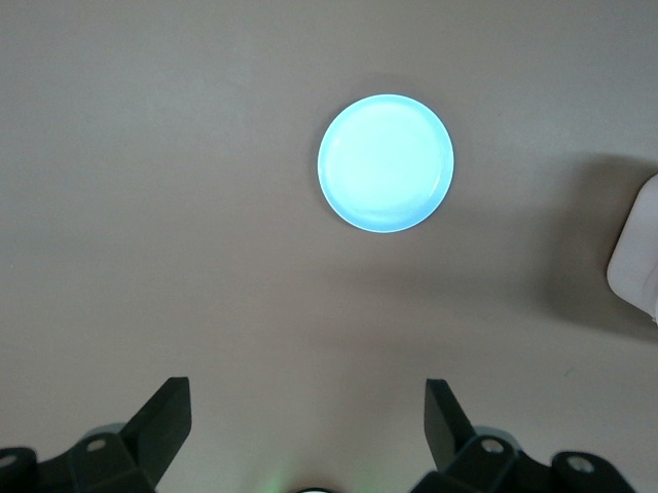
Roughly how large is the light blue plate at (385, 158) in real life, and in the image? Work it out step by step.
Physical size: about 18.6 cm
Edges: (385, 95), (385, 232)
Size in the image = 232 - 95 = 137 px
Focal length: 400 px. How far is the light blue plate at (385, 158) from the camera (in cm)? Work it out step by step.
Distance from the camera = focal length * physical size / size in the image = 400 * 18.6 / 137 = 54.3 cm
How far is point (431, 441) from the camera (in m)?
0.139
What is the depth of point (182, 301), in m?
0.612
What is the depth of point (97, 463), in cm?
9.7
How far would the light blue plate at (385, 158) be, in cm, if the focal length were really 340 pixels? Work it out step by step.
Distance from the camera = focal length * physical size / size in the image = 340 * 18.6 / 137 = 46.2 cm
